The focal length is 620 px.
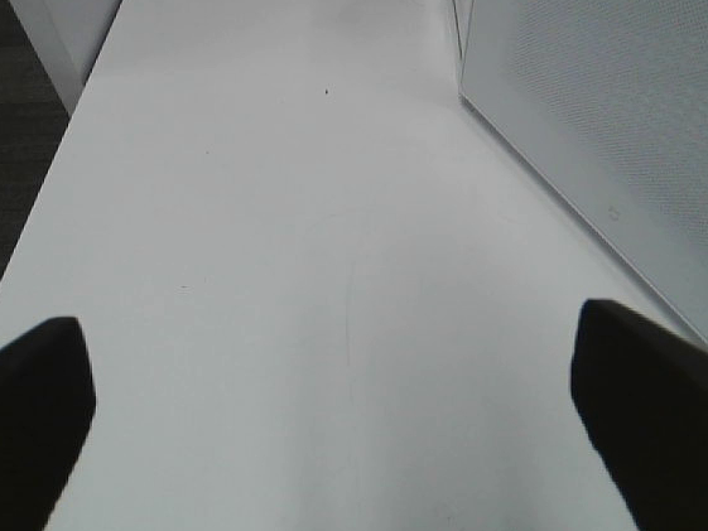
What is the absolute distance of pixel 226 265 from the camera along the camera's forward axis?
44.6cm

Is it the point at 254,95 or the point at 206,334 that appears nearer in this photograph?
the point at 206,334

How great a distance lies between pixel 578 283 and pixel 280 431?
0.721ft

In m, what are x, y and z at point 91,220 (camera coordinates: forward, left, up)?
(0.475, 0.202, 0.035)

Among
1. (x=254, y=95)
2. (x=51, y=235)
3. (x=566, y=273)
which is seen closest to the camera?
(x=566, y=273)

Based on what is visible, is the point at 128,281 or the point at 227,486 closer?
the point at 227,486

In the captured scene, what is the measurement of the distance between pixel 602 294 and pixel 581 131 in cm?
10.8

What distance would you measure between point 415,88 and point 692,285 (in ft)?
0.92

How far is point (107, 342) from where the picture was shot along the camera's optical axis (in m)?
0.41

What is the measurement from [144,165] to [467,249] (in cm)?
27.0

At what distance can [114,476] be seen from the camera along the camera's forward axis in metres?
0.36

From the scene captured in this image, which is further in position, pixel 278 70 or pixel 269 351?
pixel 278 70

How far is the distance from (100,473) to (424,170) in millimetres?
310

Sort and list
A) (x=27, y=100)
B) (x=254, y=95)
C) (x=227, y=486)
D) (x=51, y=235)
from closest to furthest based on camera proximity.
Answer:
(x=227, y=486), (x=51, y=235), (x=254, y=95), (x=27, y=100)

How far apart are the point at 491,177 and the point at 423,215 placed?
6.6 centimetres

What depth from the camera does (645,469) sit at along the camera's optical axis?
0.10 m

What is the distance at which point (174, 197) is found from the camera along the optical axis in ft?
1.59

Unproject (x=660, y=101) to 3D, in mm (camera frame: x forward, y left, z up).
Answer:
(343, -166, 89)

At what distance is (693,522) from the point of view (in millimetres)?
92

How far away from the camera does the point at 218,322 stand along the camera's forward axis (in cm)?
41.8

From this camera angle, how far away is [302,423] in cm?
37.7

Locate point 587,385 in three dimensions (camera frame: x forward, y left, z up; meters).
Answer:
(0.121, -0.044, -0.022)

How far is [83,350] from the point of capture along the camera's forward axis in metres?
0.12
